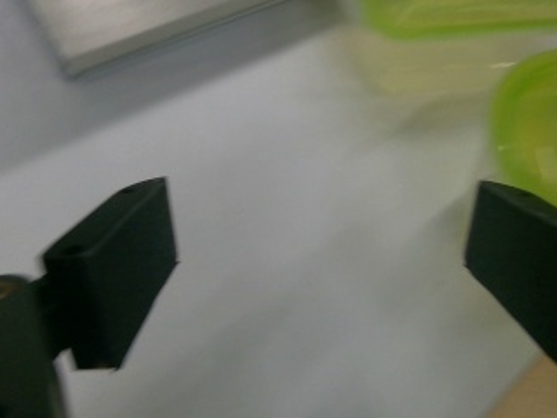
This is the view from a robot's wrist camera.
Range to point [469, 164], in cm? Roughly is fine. ~20cm
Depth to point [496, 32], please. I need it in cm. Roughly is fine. ~18cm
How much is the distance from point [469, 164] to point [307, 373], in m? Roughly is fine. ~0.14m
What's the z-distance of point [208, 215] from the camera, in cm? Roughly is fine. ~18cm
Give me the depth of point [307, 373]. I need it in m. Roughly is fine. ~0.14m
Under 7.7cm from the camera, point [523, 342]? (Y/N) N
